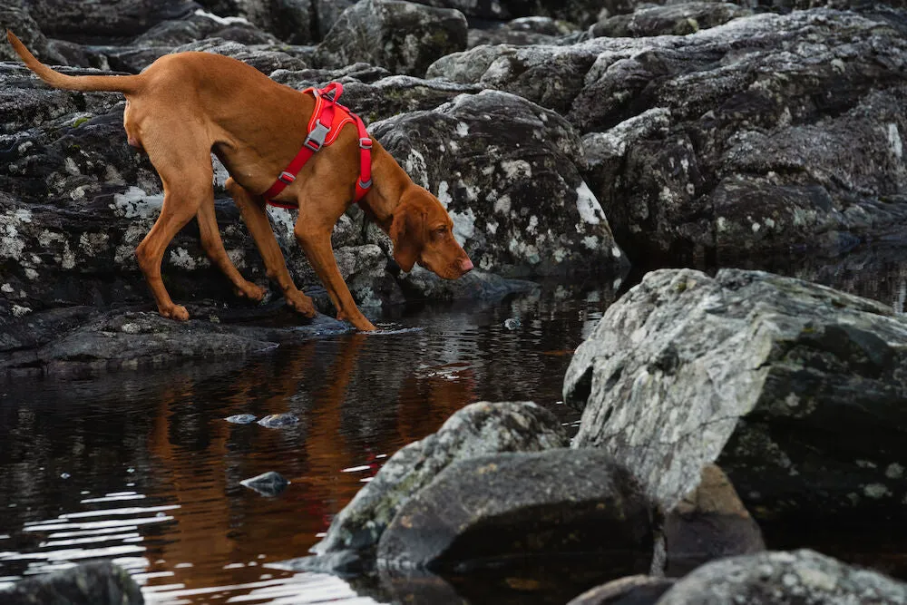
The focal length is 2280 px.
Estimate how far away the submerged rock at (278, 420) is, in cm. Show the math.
Edges: (257, 423), (299, 418)
Actual size ≈ 24.8 cm
Size in the image = √((299 − 257)² + (423 − 418)²) = 42 px
Depth = focal length × actual size / size in the image = 2280 × 24.8 / 42 = 1346.3 cm
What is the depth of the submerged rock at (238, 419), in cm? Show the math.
Edges: (224, 419), (257, 419)
Actual size ≈ 19.9 cm
Size in the image = 257 − 224 = 33 px
Depth = focal length × actual size / size in the image = 2280 × 19.9 / 33 = 1374.9 cm
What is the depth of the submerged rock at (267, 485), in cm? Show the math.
Edges: (239, 483), (289, 483)
Actual size ≈ 23.0 cm
Size in the image = 289 − 239 = 50 px
Depth = focal length × actual size / size in the image = 2280 × 23.0 / 50 = 1048.8 cm
